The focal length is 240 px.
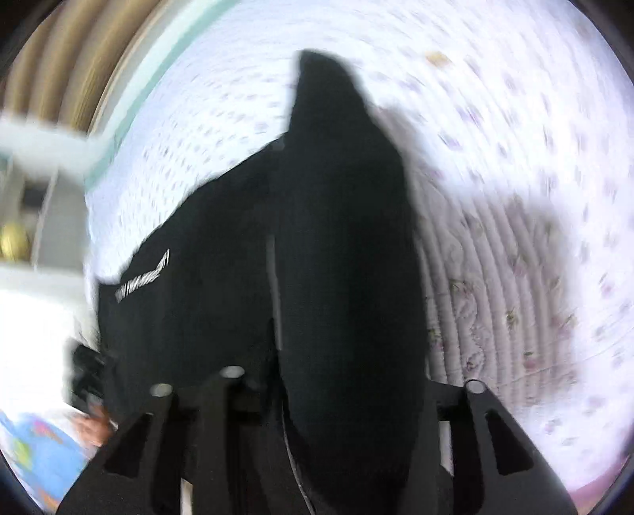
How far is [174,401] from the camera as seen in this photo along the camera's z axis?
0.06 meters

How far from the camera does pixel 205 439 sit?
5.0 centimetres
